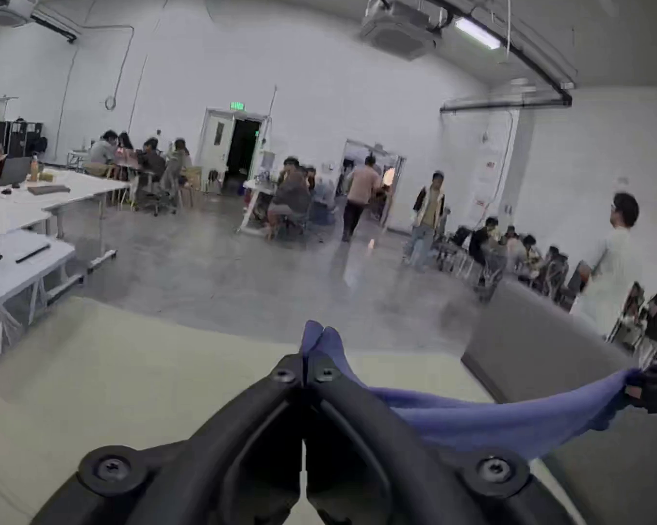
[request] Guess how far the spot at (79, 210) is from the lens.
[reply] Approximately 3.01 metres.
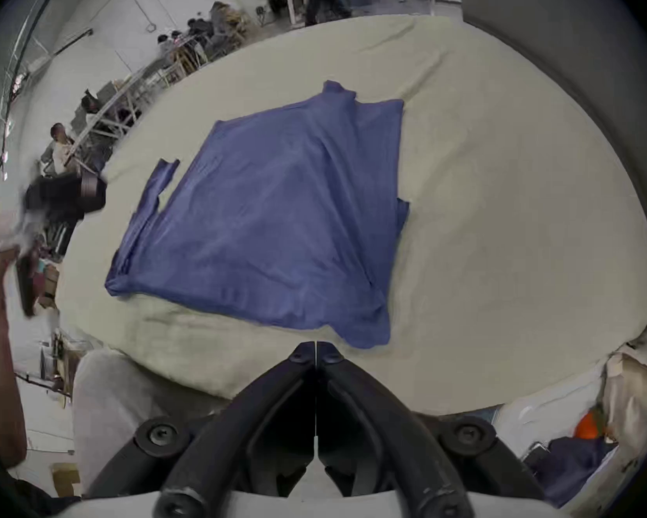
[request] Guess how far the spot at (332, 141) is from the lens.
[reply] Approximately 0.29 metres.
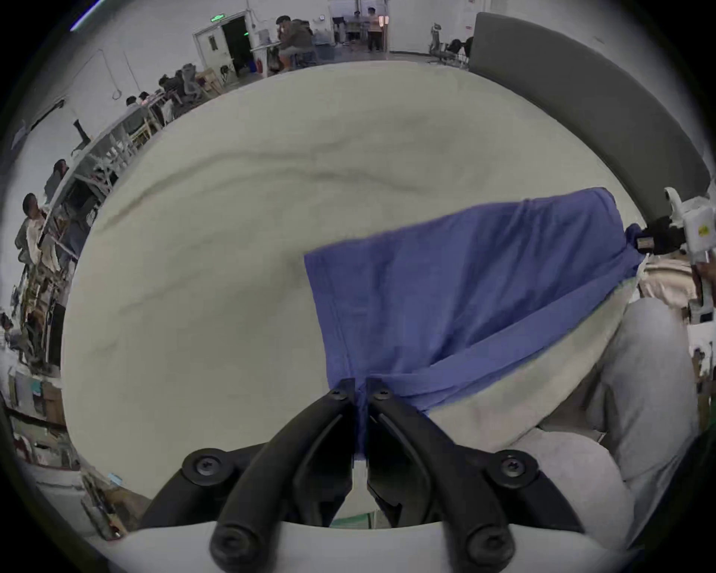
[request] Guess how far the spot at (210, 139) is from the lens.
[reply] Approximately 0.34 metres.
